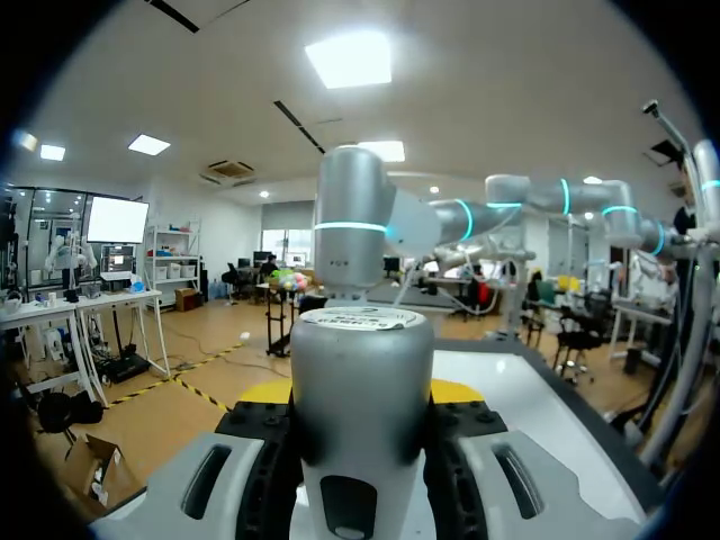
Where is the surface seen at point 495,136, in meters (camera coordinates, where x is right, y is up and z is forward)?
(1.573, 1.716, 2.200)

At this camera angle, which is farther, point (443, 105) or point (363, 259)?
point (443, 105)

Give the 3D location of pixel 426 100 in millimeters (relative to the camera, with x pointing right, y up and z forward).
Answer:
(602, 1747, 1812)

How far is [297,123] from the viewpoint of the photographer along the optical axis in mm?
2273

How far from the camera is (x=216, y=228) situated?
450.3 centimetres

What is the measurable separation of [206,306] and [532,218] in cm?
693.3

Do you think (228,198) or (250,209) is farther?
(250,209)

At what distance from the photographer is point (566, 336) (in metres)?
1.65

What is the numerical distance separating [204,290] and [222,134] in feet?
10.79

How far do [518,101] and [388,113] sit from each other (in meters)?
1.38

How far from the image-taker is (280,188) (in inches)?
174.98

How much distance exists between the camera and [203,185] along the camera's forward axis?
3.88 meters

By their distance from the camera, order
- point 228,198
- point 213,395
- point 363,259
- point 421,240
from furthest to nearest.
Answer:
point 228,198 → point 213,395 → point 421,240 → point 363,259

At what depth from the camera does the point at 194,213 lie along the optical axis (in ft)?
12.64

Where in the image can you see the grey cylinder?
(361, 384)

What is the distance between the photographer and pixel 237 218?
504.0 cm

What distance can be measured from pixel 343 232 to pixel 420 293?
1.96 meters

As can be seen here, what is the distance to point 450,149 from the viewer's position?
2.78m
